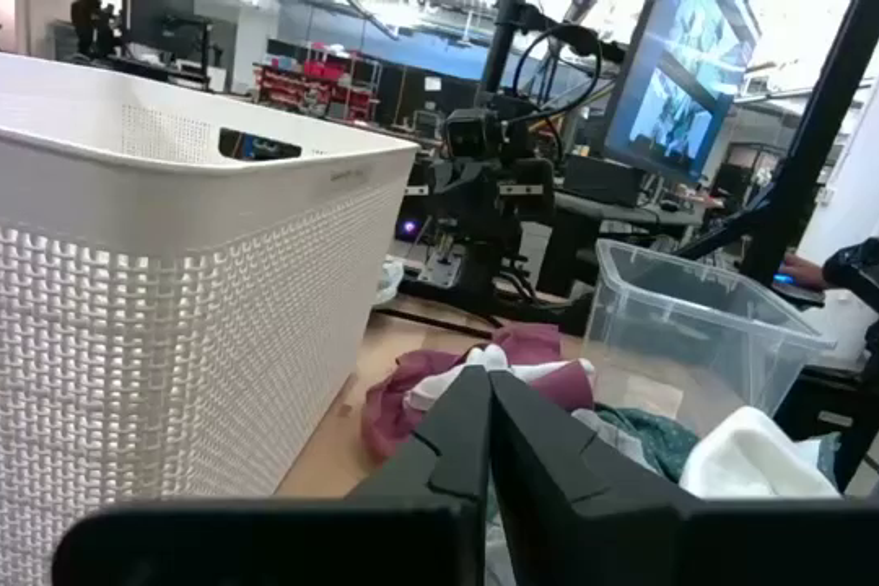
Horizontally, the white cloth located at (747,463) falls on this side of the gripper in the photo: right
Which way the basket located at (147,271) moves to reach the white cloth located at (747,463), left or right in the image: right.
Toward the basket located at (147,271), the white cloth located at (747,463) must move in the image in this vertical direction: up.
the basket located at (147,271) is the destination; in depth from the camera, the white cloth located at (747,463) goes closer
